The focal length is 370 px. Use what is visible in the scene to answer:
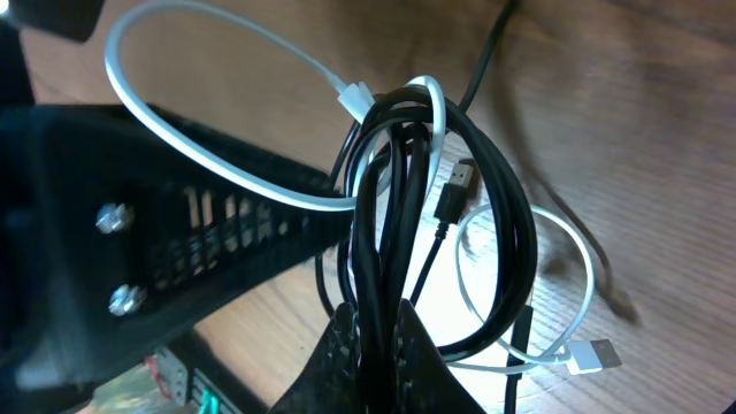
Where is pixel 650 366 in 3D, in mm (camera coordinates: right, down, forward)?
(140, 79, 182)

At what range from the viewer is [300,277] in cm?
30.7

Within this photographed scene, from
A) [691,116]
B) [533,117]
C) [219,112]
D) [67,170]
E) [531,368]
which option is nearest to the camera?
[67,170]

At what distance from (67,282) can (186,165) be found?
3.8 cm

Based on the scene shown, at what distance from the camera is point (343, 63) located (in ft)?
0.780

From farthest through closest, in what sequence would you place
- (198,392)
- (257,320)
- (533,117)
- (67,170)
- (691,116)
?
(198,392) > (257,320) > (533,117) > (691,116) > (67,170)

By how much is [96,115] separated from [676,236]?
0.218m

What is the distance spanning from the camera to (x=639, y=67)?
158mm

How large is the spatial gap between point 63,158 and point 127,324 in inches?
1.68

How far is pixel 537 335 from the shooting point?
209mm

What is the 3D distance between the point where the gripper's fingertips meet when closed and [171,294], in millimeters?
55

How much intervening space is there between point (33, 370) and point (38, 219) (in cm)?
3.7

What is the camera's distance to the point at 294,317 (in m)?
0.323

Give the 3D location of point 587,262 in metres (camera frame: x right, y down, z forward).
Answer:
(0.112, 0.029, 0.186)

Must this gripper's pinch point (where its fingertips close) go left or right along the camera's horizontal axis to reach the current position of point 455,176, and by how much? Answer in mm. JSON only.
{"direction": "right", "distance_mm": 52}

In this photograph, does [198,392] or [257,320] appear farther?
[198,392]

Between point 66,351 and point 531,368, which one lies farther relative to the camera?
point 531,368

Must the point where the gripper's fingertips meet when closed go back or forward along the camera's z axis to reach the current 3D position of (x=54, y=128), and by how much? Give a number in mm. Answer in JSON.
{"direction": "back", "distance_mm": 18}

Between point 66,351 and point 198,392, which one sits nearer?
point 66,351

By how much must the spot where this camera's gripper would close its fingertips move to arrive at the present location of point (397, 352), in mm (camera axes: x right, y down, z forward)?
(7, -4, -16)

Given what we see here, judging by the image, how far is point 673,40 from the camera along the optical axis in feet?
0.494

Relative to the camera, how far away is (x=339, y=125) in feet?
0.822

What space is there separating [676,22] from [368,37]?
0.147 metres

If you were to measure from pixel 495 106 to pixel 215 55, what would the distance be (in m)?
0.229

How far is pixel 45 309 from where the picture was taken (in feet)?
0.268

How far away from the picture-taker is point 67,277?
8.1cm

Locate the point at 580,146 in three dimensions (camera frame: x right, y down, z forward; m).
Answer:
(0.103, -0.028, 0.177)
